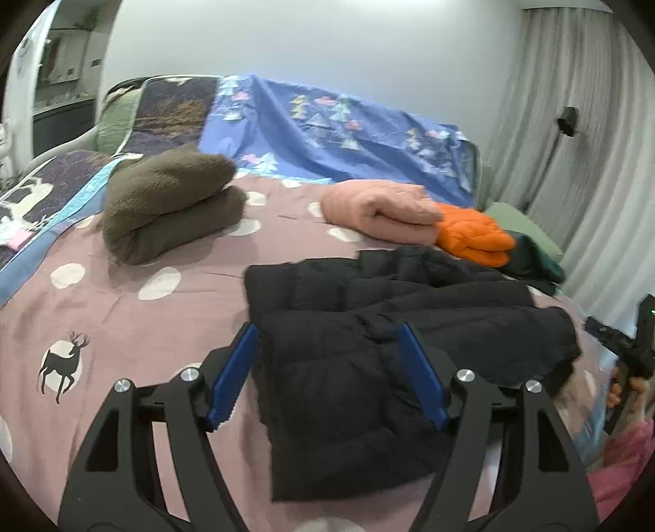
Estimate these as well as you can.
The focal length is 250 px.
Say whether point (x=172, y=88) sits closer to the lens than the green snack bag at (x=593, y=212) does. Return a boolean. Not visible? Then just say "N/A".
N/A
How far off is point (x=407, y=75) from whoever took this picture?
113.3 cm.
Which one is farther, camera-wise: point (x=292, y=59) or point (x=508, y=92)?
Point (x=508, y=92).
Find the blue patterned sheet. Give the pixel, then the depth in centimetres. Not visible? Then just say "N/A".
(x=327, y=122), 106.6 cm
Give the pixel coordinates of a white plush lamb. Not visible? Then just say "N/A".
N/A
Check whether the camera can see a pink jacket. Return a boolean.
True
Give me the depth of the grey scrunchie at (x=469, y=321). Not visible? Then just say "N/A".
N/A
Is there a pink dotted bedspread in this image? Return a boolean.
True
